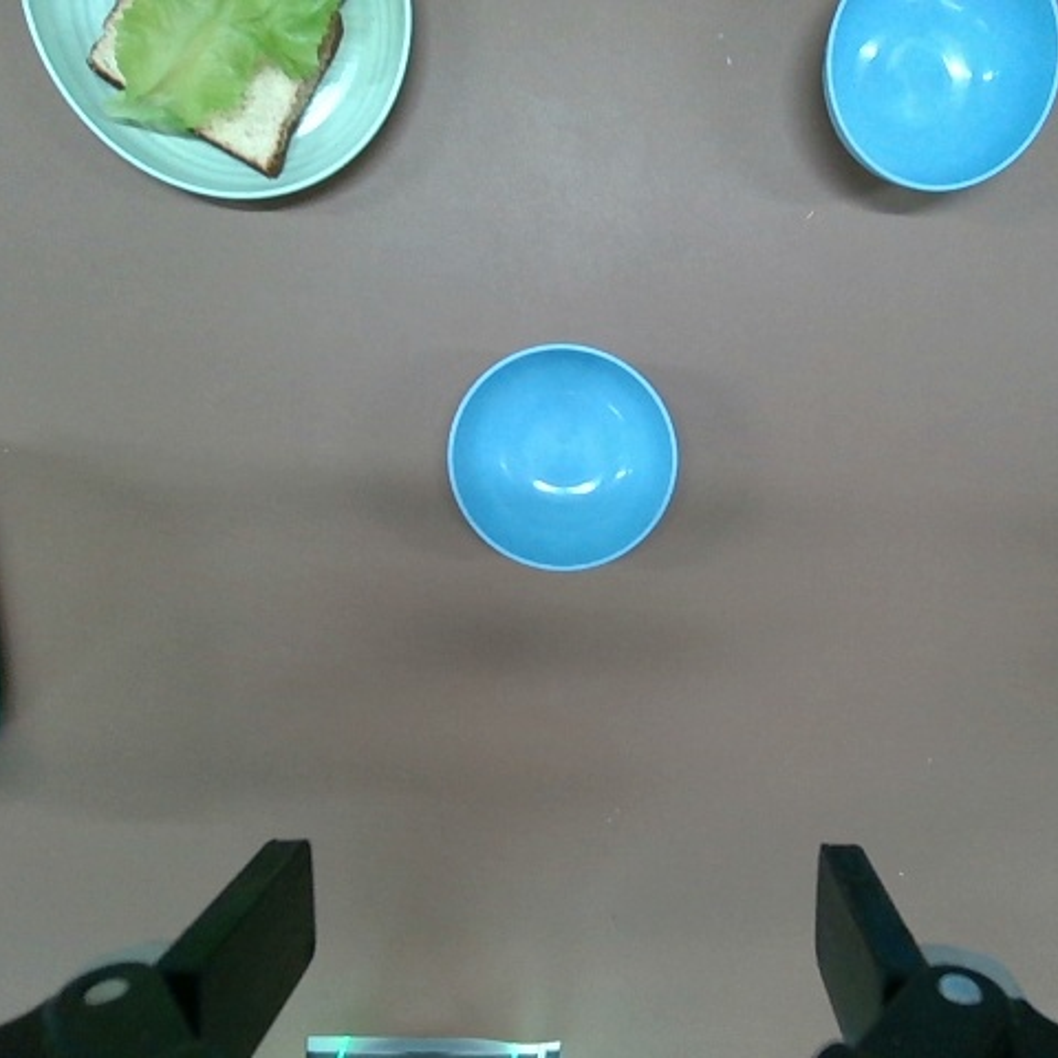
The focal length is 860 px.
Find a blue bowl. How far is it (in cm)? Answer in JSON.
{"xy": [937, 87], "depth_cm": 51.2}
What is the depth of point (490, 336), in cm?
53.4
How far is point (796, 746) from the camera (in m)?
0.625
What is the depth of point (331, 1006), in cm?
65.0
